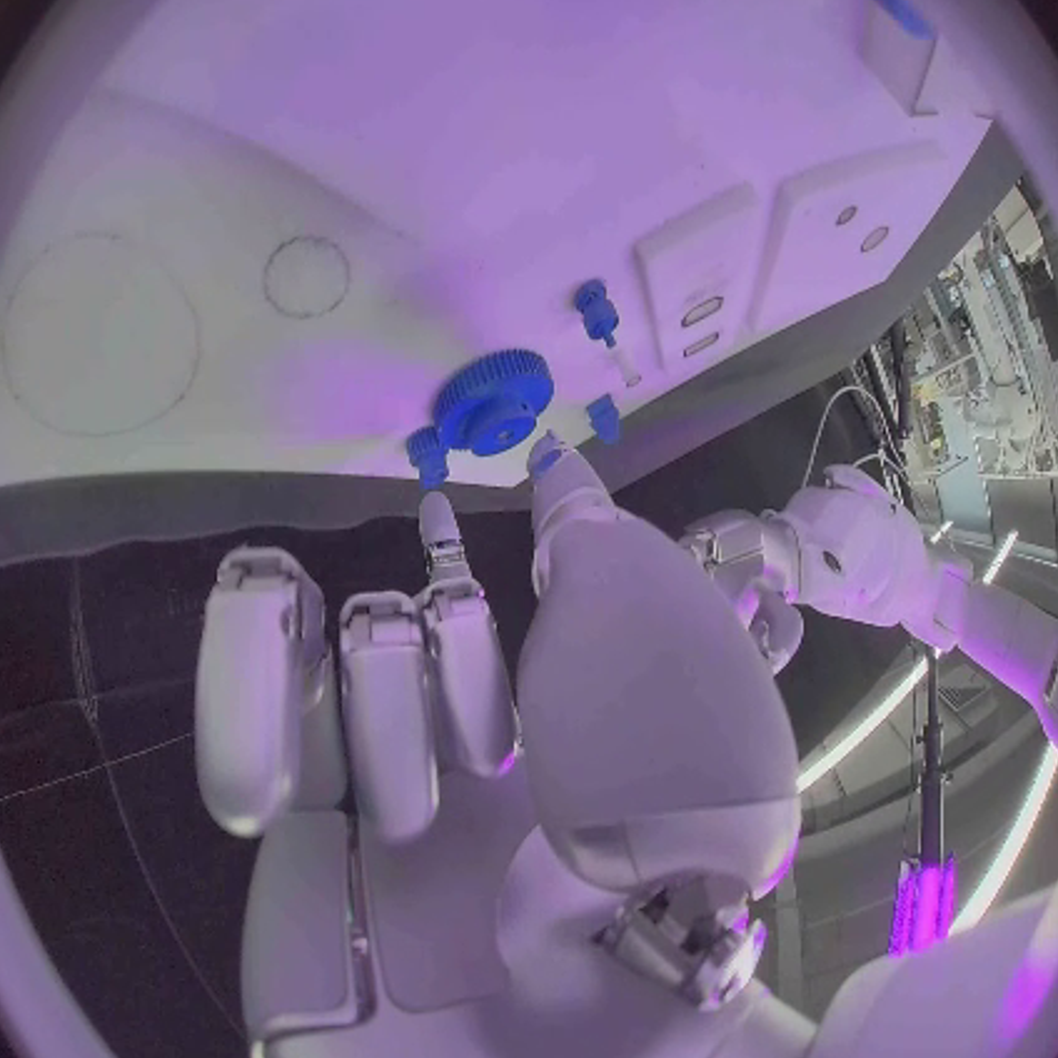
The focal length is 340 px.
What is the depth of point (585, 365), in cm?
17.3
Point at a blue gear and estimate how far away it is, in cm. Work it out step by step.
Pixel: (492, 402)
Edge pixels: (439, 431), (549, 376)
Span in pixels = √((549 − 439)² + (431 − 376)²) = 123 px
Real span ≈ 5.4 cm
Distance = focal length × real span ÷ span in pixels = 340 × 5.4 ÷ 123 = 14.9 cm
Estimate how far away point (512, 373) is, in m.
0.136
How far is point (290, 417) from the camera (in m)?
0.107
